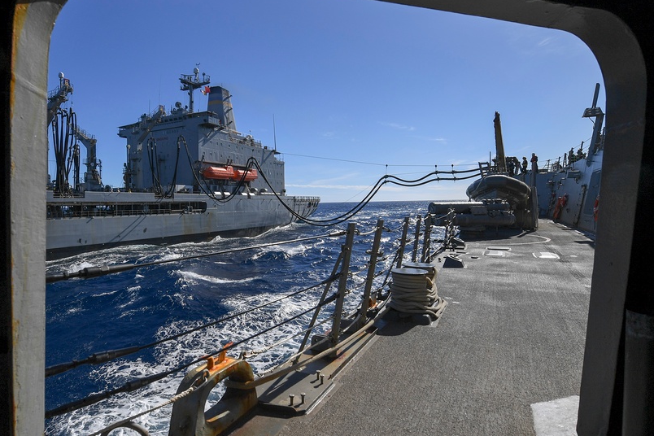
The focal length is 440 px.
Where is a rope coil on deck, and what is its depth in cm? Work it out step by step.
Position in the image: (416, 291)
Opposite edges: (394, 269), (439, 316)
Apparent size = sqrt((439 - 394)**2 + (316 - 269)**2) = 65 px
Real size ~ 65.1 cm
Depth = focal length * real size / apparent size = 440 * 65.1 / 65 = 440.7 cm
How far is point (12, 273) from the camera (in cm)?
240.2
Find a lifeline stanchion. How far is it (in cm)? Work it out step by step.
Position in the image: (342, 287)
Opposite edges: (333, 355), (352, 224)
Apparent size = sqrt((352 - 333)**2 + (355 - 224)**2) = 132 px
Real size ~ 111.0 cm
Depth = focal length * real size / apparent size = 440 * 111.0 / 132 = 370.0 cm
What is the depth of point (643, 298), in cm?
271.8
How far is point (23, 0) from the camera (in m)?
2.414
